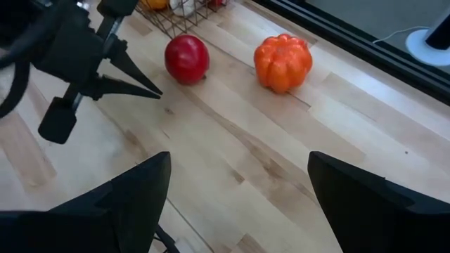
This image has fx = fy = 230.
<question>For the red tomato at (186, 55), is its width over 14 centimetres?
A: Yes
B: No</question>
<answer>B</answer>
<question>Not the length, the width: how wide is the orange pumpkin at (283, 59)?
A: 29.0 centimetres
B: 7.7 centimetres
C: 4.0 centimetres
D: 15.0 centimetres</question>
<answer>B</answer>
<question>For the log: distance between the red tomato at (186, 55) and the orange pumpkin at (283, 59)?
A: 13.6 centimetres
B: 2.9 centimetres
C: 6.3 centimetres
D: 1.4 centimetres</question>
<answer>A</answer>
